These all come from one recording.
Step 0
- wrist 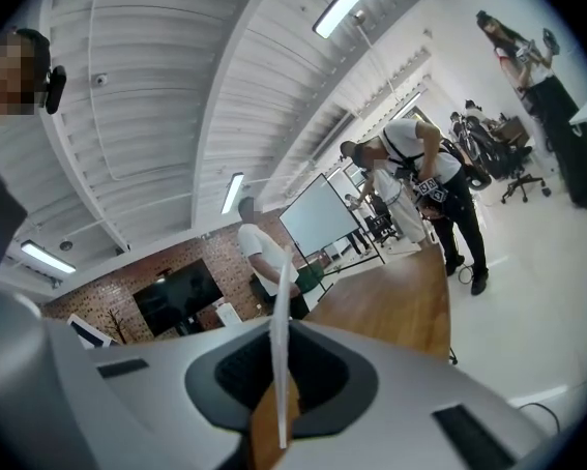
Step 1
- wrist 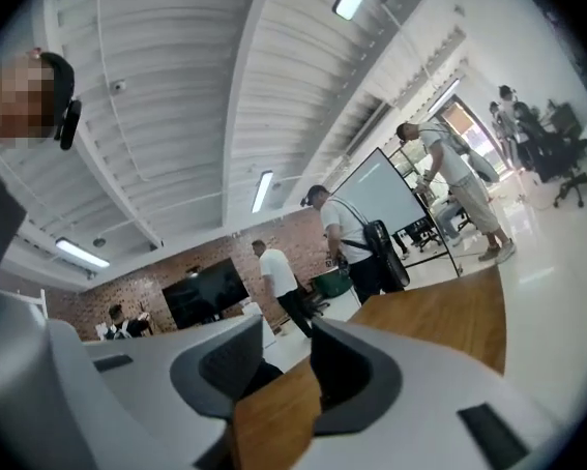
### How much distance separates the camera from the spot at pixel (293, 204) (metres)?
Roughly 4.5 metres from the viewpoint.

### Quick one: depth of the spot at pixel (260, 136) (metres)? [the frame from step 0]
Maybe 2.4 metres.

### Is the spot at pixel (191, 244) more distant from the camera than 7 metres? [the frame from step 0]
no

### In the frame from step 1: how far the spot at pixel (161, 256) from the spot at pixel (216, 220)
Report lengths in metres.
About 1.4 metres.

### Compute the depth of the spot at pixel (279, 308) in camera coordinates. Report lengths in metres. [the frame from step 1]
Roughly 3.1 metres.

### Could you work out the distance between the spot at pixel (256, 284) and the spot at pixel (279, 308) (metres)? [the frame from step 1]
Approximately 0.7 metres.

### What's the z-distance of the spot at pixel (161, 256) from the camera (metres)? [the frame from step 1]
About 2.6 metres.

